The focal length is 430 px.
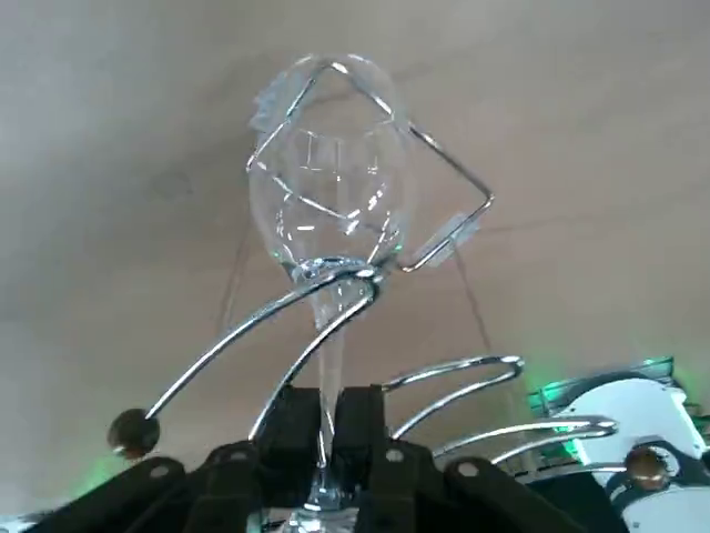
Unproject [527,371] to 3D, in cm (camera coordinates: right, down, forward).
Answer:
(23.2, 13.8, 58.8)

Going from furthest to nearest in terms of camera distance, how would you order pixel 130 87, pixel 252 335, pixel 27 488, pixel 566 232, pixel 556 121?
pixel 27 488 → pixel 252 335 → pixel 566 232 → pixel 556 121 → pixel 130 87

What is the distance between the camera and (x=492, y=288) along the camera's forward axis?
0.479 metres

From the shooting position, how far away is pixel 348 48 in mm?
312

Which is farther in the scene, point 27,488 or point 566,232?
point 27,488

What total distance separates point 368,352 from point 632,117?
1.210ft

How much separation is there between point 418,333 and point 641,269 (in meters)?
0.257

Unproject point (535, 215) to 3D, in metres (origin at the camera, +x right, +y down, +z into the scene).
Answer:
(0.172, -0.054, 0.417)

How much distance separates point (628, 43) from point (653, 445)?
1.546ft

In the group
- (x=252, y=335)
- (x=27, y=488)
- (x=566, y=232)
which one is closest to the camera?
(x=566, y=232)

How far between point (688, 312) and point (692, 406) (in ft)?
0.836

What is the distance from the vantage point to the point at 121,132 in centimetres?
34.4

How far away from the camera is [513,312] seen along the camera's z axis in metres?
0.507

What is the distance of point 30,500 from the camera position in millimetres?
788

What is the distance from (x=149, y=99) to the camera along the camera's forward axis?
0.329 metres

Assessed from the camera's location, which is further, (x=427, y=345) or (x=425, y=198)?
(x=427, y=345)

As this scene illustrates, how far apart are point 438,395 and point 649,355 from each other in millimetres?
289

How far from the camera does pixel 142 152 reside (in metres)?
0.357

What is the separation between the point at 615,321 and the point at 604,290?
0.212 feet

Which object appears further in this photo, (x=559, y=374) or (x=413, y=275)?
(x=559, y=374)

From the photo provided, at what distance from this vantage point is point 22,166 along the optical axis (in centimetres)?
35.9

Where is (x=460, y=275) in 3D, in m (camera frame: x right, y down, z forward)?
(0.111, 0.005, 0.464)

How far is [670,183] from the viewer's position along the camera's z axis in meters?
0.398
